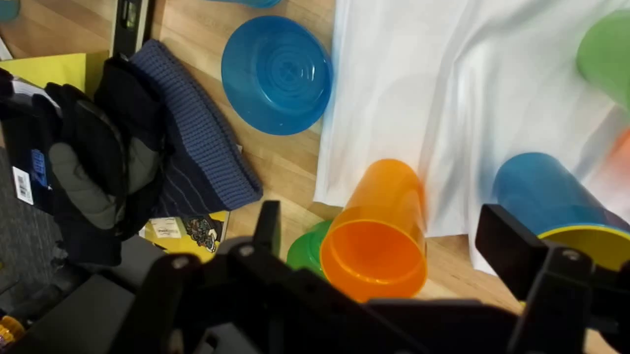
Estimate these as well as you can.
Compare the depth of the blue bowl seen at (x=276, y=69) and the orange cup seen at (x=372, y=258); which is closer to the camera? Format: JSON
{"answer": "orange cup"}
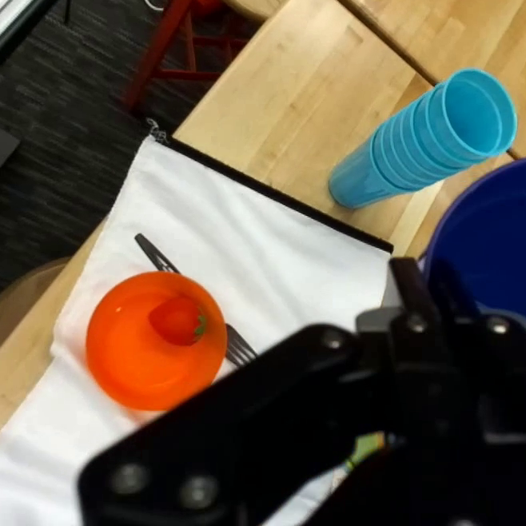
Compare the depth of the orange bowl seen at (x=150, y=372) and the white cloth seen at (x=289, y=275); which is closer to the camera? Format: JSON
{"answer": "orange bowl"}
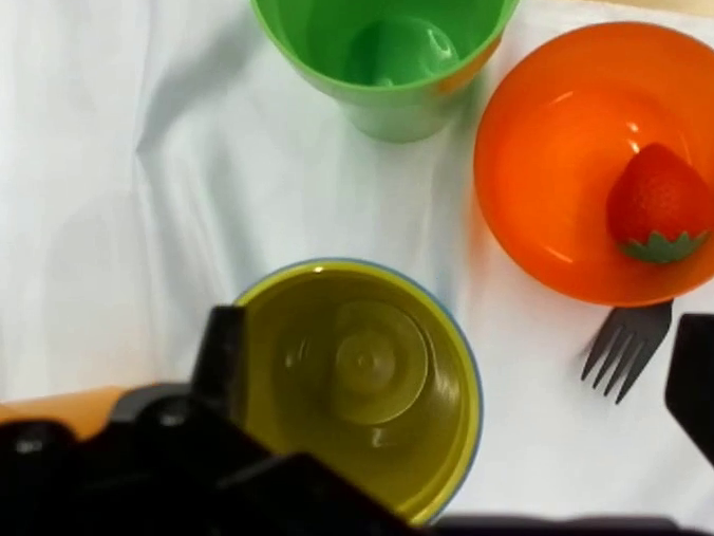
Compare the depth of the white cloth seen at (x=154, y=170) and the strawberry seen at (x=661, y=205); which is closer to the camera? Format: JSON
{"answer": "strawberry"}
